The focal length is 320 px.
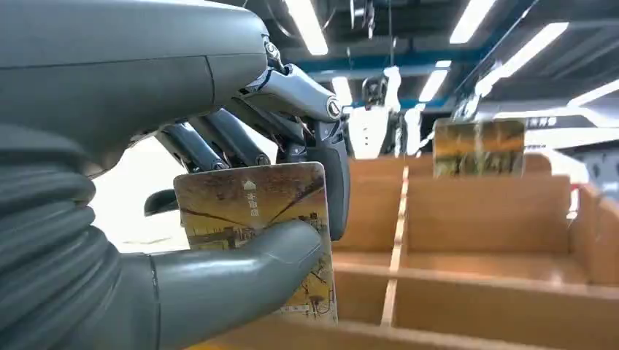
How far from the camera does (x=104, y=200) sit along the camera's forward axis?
0.562 metres

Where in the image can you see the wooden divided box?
(466,240)

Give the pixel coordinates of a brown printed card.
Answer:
(255,232)

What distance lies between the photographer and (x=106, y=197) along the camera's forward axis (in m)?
0.566

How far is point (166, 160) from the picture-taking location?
70.4 cm
